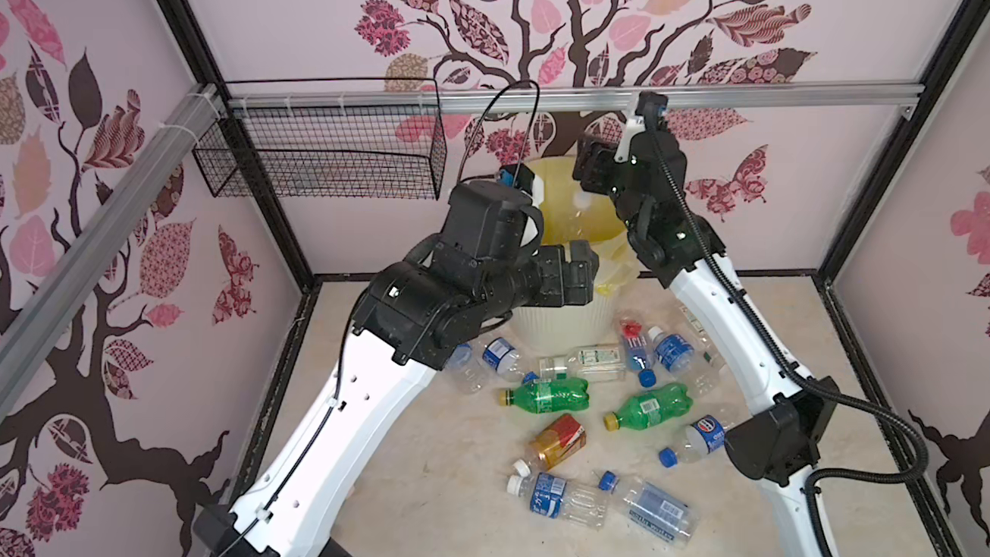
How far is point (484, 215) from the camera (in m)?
0.44
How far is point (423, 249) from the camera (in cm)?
48.1
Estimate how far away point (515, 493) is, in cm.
87.8
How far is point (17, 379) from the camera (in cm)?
54.9
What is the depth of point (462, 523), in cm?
88.6
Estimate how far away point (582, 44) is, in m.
0.90
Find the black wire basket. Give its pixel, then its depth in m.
(325, 140), 0.962 m
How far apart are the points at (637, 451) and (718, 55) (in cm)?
68.1
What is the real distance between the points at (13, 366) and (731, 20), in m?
1.03
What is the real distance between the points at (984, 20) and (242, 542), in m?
1.17
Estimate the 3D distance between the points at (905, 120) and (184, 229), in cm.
122.4
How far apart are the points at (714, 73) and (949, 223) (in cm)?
46.5
